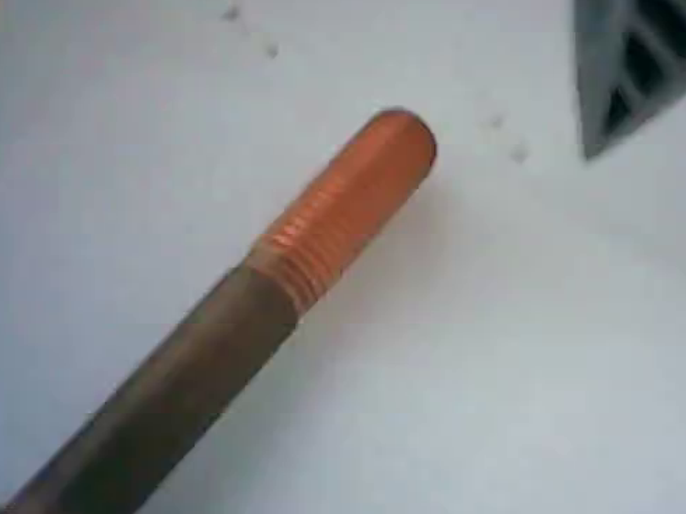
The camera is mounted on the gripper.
What is the depth value of the spot at pixel [448, 199] (cm)? Roughly is fine.
17
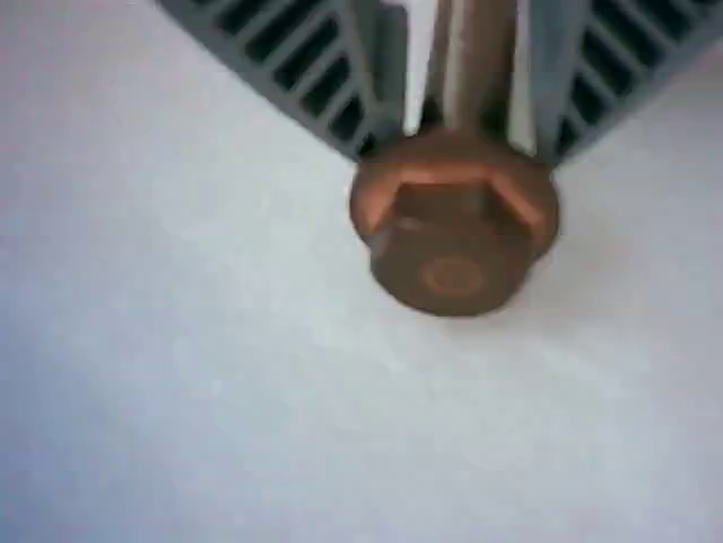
What is the depth value of the spot at pixel [115, 472] (cm)? Roughly is fine.
18
